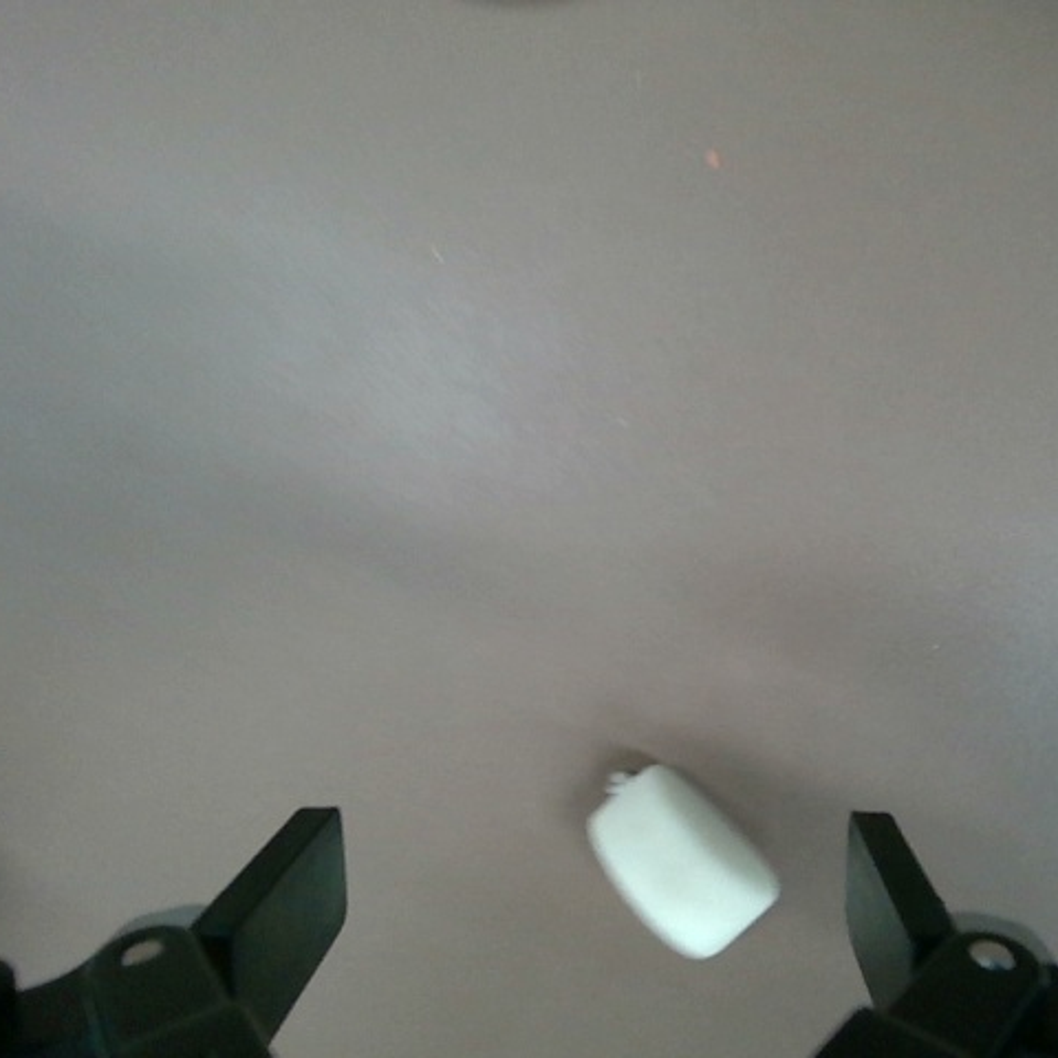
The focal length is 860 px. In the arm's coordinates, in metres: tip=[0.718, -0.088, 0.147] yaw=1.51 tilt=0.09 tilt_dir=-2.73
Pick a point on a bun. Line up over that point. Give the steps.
Bun: pixel (686, 860)
Where the gripper would land: (637, 704)
Gap right in the picture ≈ 0.017 m
Gap up in the picture ≈ -0.043 m
Picture right, in the arm's axes = (cos(yaw), sin(yaw)) = (cos(1.51), sin(1.51)) = (0.061, 0.998)
Picture up, in the arm's axes = (-sin(yaw), cos(yaw)) = (-0.998, 0.061)
Move = gap right · picture right + gap up · picture up = 0.017 · (0.061, 0.998) + (-0.043) · (-0.998, 0.061) = (0.044, 0.014) m
Target = tip + move = (0.718, -0.088) + (0.044, 0.014) = (0.762, -0.074) m
Distance to move = √(0.044² + 0.014²) = 0.046 m
Lined up before moving (within 0.02 m)? 0.046 ≥ 0.02, so no
